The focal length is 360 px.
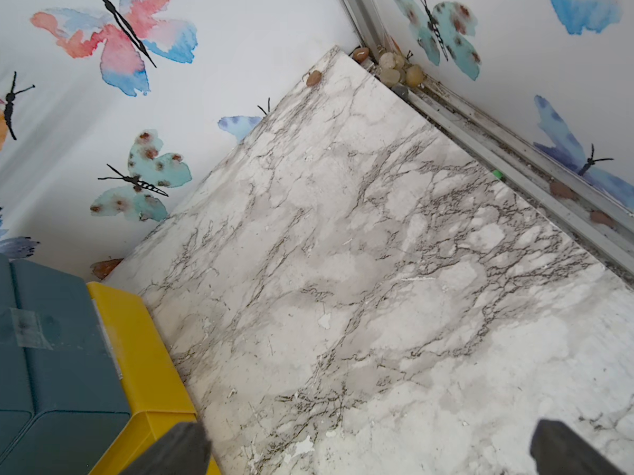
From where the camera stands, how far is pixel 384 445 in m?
0.287

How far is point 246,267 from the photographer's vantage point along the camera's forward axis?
0.448m

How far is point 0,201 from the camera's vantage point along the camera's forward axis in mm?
495

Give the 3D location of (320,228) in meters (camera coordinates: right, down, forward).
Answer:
(0.007, -0.009, 0.410)

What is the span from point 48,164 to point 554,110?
1.891 ft

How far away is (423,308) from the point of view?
1.023 feet

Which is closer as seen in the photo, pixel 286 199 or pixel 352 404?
pixel 352 404

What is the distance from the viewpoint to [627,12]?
0.177m

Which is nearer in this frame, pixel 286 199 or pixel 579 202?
pixel 579 202

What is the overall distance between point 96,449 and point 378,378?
0.831 ft

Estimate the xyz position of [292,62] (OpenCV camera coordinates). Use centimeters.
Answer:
(-3.1, -23.3, 51.9)

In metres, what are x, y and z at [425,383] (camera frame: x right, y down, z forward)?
(0.093, 0.114, 0.287)

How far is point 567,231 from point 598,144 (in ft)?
0.231

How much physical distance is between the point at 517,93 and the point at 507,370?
0.240 metres

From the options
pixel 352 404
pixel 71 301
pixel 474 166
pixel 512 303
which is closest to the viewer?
pixel 512 303

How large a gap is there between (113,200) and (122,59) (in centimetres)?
19.1

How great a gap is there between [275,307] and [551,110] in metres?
0.326

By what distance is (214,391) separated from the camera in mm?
402

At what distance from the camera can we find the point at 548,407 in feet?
0.772

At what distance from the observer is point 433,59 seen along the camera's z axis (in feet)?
1.424

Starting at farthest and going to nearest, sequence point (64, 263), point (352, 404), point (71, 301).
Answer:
point (64, 263)
point (71, 301)
point (352, 404)

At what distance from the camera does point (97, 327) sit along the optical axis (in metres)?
0.407
